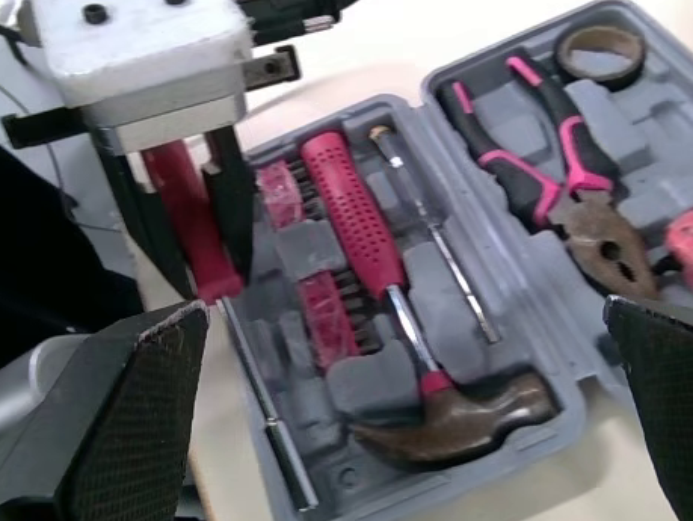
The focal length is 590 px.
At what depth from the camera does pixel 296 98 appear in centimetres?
35.8

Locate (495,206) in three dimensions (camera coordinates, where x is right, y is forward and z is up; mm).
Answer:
(65, 258, 24)

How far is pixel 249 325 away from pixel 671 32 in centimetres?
27.1

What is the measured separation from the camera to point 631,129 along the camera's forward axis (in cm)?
26.5

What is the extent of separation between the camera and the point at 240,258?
232 millimetres

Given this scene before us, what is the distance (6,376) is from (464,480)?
0.322 metres

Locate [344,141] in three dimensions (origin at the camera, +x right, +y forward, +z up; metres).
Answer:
(-0.001, 0.313, 0.063)

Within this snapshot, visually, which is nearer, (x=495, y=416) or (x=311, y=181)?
(x=495, y=416)

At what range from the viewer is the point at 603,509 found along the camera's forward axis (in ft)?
0.645

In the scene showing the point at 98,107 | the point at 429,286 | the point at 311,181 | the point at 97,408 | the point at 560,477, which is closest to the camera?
the point at 97,408

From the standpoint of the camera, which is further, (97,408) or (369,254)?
(369,254)

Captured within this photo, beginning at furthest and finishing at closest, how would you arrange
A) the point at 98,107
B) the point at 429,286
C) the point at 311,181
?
the point at 311,181 > the point at 429,286 > the point at 98,107

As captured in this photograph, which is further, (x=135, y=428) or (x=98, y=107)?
(x=98, y=107)

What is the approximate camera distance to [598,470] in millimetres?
203

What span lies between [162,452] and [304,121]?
28.9 cm

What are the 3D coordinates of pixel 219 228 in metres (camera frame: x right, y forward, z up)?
(-0.048, 0.228, 0.012)

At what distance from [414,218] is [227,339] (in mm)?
103

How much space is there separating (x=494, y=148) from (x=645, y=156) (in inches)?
2.59

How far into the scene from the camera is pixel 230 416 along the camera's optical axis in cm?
25.4

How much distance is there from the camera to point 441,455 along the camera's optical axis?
0.693ft

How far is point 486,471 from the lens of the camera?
0.661ft

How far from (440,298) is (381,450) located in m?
0.067

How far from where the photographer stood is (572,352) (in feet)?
0.703
